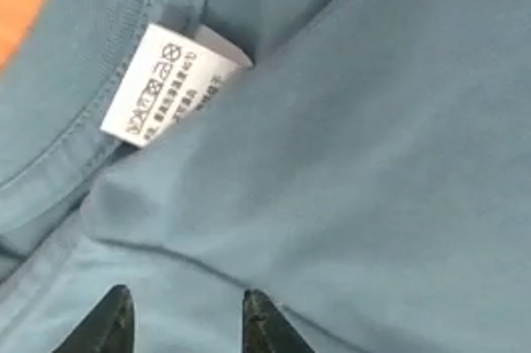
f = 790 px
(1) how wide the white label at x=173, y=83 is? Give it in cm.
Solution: About 1.6 centimeters, judging by the image.
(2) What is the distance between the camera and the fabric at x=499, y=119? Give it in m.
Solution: Close to 0.142 meters.
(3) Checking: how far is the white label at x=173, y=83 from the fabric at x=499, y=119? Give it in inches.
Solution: Roughly 2.4 inches in a straight line.
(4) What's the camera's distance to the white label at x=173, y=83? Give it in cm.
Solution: I'd estimate 15.0 centimeters.
